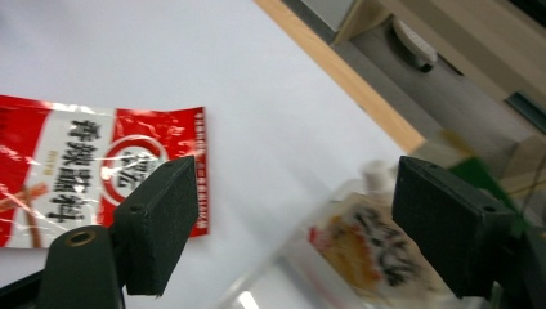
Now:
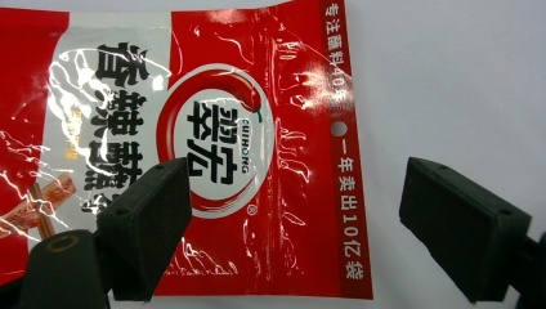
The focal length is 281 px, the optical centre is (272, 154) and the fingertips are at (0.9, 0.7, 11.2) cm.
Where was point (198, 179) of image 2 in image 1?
[124, 189]
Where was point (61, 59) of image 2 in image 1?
[47, 125]
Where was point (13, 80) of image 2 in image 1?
[14, 133]
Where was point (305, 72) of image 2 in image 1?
[185, 141]
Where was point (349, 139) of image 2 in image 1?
[204, 170]
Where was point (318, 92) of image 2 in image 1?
[191, 149]
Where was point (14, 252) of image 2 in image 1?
out of view
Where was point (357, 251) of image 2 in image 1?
[204, 216]
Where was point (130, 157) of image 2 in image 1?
[85, 177]
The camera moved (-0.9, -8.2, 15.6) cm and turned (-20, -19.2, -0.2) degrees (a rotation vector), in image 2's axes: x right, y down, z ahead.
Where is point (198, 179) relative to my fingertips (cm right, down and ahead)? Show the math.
In image 1: (124, 189)
Lens distortion: small
Corrected for the turn = (124, 189) rotated by (20, 19.2, 0.2) degrees = (229, 90)
Parallax in y = 90 − 179 = -89 px
Pixels from centre = 90 − 154 = -64 px
Depth = (focal length × move down − pixels from centre × move ahead) / parallax = (281 × (-8.2) − (-64) × 15.6) / (-89) = (-2304.2 − (-998.4)) / (-89) = -1305.8 / (-89) = 14.7 cm
Right of the camera = (x − centre x) × depth / focal length = (198 − 272) × 14.7 / 281 = -3.9 cm
Down from the camera = (y − centre y) × depth / focal length = (179 − 154) × 14.7 / 281 = 1.3 cm
From the fingertips = (right, down, depth) − fingertips = (-3.9, 1.3, 14.7) − (0.9, 0.7, 11.2) = (-4.8, 0.6, 3.5) cm
Between the fingers? no
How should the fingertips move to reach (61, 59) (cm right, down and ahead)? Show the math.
In image 1: (47, 125)
Lens distortion: small
Corrected for the turn = (47, 125) rotated by (20, 19.2, 0.2) degrees = (161, 32)
Parallax in x = 161 − 61 = 100 px
Pixels from centre = 161 − 272 = -111 px
Depth = (focal length × move right − pixels from centre × move ahead) / parallax = (281 × (-0.9) − (-111) × 15.6) / 100 = (-252.9 − (-1731.6)) / 100 = 1478.7 / 100 = 14.8 cm
Right of the camera ≈ -11.3 cm
Down from the camera ≈ -5.0 cm
From the fingertips = (right, down, depth) − fingertips = (-11.3, -5.0, 14.8) − (0.9, 0.7, 11.2) = (-12.2, -5.7, 3.6) cm
Between the fingers? no
